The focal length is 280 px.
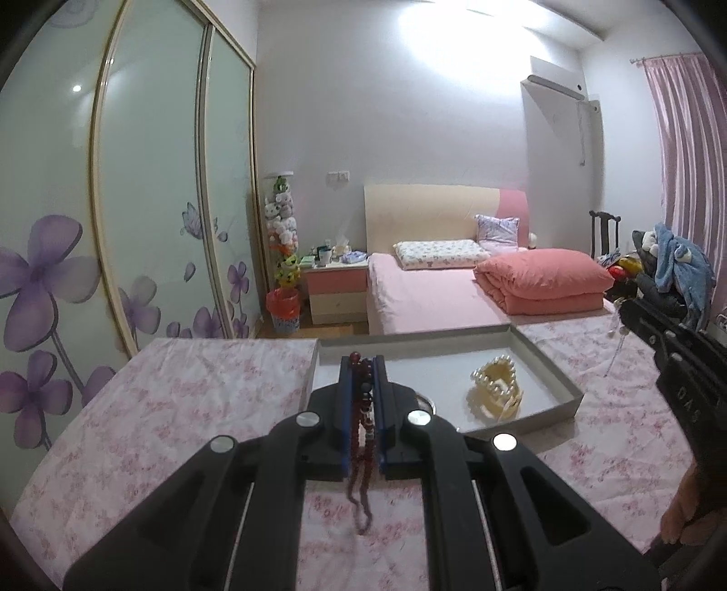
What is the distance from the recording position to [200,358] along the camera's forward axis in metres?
0.423

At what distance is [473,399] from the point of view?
31.7cm

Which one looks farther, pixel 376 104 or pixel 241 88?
pixel 376 104

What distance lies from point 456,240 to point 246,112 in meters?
2.016

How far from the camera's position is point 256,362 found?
1.373ft

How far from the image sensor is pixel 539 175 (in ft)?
6.882

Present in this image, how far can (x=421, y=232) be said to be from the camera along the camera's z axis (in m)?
2.185

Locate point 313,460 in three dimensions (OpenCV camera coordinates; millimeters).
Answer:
(-13, 44, 64)

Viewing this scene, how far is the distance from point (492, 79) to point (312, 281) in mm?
2461

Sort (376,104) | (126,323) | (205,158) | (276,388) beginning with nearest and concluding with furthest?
(276,388), (126,323), (205,158), (376,104)

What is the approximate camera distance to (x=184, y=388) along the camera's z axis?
343mm

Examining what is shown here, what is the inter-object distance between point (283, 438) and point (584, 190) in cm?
338.6

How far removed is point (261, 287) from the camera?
2210mm

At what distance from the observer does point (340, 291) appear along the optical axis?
6.730ft

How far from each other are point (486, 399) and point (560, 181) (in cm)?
288.5

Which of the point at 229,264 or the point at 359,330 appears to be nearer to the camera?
the point at 229,264

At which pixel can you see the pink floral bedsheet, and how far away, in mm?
[182,409], 301 mm

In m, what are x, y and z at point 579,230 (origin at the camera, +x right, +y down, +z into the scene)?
(2.334, -0.714, 2.275)

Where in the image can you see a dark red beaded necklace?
(361, 454)
